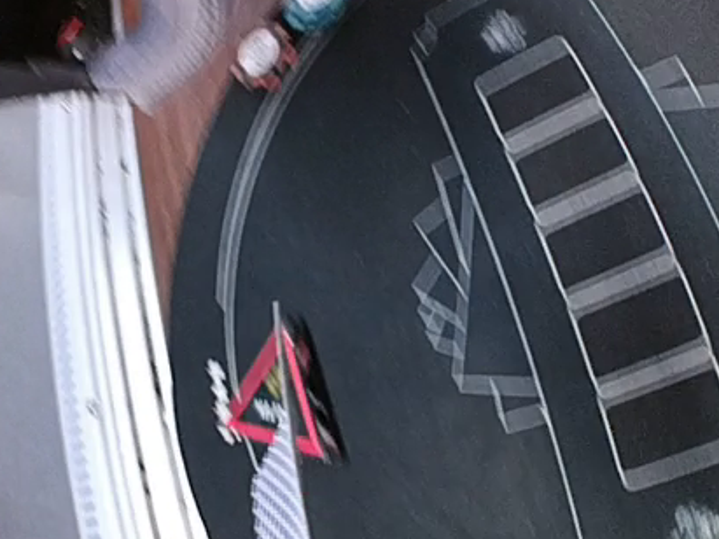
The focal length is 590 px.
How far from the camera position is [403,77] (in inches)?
11.01

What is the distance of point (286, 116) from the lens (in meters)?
0.317

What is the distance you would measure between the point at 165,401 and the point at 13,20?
0.733 ft

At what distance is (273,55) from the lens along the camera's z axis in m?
0.319

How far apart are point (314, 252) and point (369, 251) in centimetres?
3.1

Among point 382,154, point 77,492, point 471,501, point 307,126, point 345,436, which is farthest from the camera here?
point 77,492

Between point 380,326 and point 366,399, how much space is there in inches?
1.28

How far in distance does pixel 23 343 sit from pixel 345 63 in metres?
0.343

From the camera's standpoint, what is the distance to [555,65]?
0.779ft

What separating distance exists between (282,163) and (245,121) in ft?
0.147

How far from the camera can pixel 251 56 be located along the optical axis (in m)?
0.329

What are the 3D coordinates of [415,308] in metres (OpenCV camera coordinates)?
(0.024, 0.017, 0.251)

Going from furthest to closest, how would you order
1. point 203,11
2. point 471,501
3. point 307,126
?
point 307,126 > point 471,501 > point 203,11

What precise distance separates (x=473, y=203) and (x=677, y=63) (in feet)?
0.348

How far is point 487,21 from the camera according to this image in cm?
26.0

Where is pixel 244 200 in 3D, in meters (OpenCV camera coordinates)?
(-0.063, -0.038, 0.320)

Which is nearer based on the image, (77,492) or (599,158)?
(599,158)

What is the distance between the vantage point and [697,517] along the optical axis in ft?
0.565

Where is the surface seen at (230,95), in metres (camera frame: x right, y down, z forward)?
(-0.077, -0.107, 0.346)

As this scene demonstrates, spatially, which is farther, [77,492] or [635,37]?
[77,492]

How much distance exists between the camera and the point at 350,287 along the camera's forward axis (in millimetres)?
271

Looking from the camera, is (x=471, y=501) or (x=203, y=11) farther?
(x=471, y=501)

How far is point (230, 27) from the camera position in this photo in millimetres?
369
